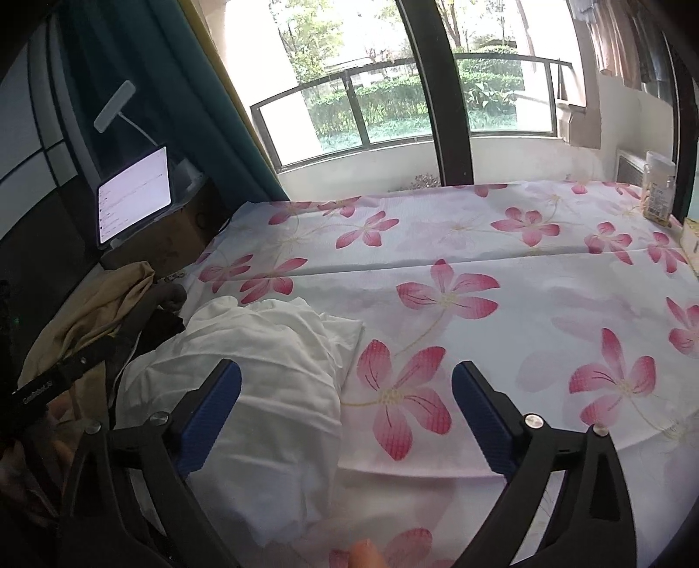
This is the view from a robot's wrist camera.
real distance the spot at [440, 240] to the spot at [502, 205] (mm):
141
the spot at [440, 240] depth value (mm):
340
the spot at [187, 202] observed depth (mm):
432
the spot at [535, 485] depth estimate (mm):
38
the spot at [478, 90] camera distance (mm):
1298
